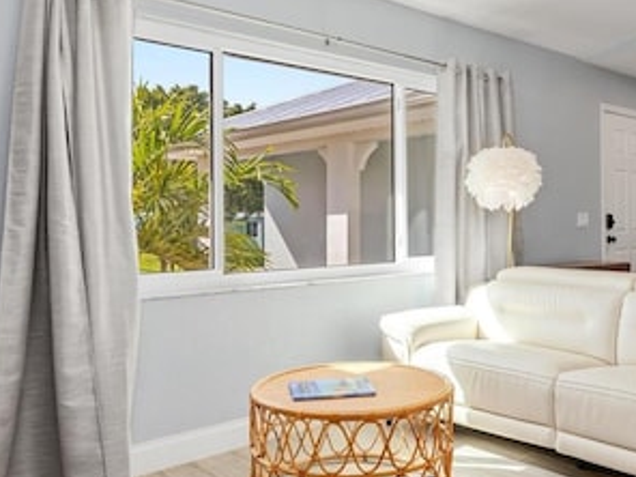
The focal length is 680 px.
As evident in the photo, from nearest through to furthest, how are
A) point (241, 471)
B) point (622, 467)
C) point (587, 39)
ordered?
point (622, 467)
point (241, 471)
point (587, 39)

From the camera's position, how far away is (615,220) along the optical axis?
561 cm

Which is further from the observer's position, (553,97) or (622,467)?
(553,97)

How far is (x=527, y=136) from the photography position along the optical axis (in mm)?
4857

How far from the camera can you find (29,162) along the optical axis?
275cm

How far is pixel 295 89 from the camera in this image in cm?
386

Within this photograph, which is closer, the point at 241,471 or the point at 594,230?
the point at 241,471

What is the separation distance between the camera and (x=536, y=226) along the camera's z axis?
4911mm

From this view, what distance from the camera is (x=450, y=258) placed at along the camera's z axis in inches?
165

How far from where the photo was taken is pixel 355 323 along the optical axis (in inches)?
156

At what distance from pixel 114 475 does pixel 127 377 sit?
38 cm

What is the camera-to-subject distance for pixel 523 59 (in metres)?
4.83

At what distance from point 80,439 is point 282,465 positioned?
84 centimetres

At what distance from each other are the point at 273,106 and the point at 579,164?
2.74 meters

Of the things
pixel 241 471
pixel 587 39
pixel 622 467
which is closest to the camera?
pixel 622 467

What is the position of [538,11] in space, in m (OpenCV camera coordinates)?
(1.45, -1.49, 4.30)

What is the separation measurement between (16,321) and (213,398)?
3.40ft

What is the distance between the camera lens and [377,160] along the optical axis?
4.29m

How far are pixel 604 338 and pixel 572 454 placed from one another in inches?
25.8

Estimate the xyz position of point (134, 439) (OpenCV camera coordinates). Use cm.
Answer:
(-79, 88, 319)

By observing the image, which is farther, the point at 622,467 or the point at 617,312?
the point at 617,312

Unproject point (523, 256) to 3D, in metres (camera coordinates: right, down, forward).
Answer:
(1.48, 0.13, 4.76)

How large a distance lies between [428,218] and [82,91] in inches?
91.7
